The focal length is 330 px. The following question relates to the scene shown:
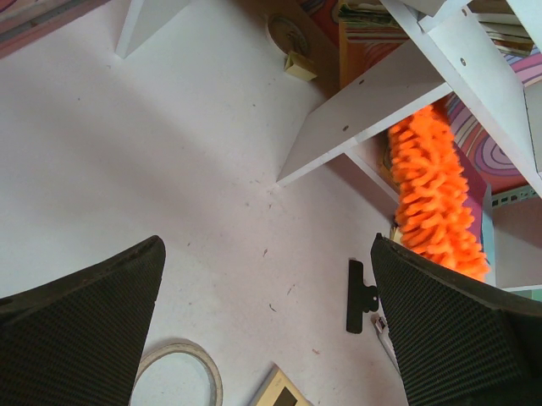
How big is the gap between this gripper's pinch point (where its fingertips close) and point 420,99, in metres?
0.223

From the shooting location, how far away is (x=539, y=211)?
49.8cm

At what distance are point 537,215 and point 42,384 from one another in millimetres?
619

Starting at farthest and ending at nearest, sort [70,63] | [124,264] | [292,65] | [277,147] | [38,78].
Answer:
[292,65]
[277,147]
[70,63]
[38,78]
[124,264]

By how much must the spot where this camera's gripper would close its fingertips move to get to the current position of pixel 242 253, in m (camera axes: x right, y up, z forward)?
(-0.032, -0.041, 0.240)

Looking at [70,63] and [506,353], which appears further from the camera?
[70,63]

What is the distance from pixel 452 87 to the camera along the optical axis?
0.903 feet

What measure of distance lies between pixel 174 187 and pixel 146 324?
0.253 m

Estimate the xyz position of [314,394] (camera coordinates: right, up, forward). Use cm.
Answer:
(5.0, -22.2, 38.2)

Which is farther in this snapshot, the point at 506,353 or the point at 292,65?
the point at 292,65

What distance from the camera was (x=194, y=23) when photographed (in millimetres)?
463

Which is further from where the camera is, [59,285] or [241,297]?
[241,297]

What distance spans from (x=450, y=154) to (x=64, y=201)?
36.9 cm

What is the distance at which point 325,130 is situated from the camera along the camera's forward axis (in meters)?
0.428

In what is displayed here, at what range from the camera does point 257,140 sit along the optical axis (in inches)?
18.14

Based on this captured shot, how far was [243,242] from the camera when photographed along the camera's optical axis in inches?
15.57

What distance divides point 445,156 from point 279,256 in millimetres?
218

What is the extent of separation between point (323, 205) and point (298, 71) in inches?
9.05

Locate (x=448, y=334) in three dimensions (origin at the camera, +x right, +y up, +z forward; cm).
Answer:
(4.4, -3.3, 8.2)

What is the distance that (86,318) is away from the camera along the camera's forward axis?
0.289 ft

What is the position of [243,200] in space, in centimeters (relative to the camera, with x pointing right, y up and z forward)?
(-3.4, 0.2, 41.5)

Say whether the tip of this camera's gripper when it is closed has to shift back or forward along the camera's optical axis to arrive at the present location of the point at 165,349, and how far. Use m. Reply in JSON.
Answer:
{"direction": "forward", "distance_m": 0.154}

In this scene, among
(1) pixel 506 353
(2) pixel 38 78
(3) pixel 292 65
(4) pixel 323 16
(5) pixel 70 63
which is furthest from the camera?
(4) pixel 323 16

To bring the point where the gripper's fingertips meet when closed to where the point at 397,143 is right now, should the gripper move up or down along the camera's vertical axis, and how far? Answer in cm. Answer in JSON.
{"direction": "up", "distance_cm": 7.7}

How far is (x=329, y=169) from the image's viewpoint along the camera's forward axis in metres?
0.529

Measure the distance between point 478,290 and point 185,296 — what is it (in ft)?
0.974

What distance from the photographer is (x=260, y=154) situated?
1.495 ft
